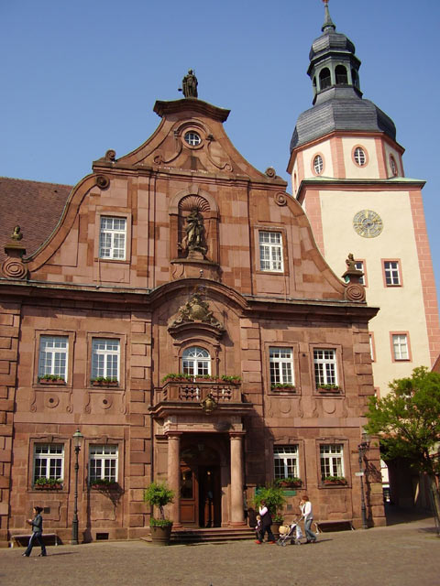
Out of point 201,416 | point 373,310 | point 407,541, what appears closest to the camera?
point 407,541

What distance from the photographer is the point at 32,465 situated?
23.6 m

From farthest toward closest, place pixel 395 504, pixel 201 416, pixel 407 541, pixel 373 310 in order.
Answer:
pixel 395 504 → pixel 373 310 → pixel 201 416 → pixel 407 541

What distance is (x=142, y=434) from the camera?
24812mm

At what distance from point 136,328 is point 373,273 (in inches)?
630

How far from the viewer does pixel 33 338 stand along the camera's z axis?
81.5 ft

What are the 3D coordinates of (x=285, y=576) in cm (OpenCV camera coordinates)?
(133, 575, 1449)

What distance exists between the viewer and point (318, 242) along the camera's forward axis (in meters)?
37.7

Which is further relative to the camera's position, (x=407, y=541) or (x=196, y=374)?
(x=196, y=374)

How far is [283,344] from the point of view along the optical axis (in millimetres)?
27469

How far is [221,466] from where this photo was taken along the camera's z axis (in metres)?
25.5

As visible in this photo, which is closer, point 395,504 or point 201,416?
point 201,416

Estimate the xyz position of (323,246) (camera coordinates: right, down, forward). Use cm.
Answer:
(542, -243, 3762)

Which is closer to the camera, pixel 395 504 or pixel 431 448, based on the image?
pixel 431 448

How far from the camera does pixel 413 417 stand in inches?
853

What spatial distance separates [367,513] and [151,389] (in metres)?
9.17

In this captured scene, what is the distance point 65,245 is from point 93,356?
431 centimetres

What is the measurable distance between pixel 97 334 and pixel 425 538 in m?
12.7

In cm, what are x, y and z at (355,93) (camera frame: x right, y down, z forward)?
(810, -1194, 4284)

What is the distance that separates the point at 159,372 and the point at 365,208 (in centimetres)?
1787

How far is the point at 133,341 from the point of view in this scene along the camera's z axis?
2572 centimetres

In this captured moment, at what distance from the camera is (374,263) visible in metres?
37.5

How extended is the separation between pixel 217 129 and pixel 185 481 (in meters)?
14.3
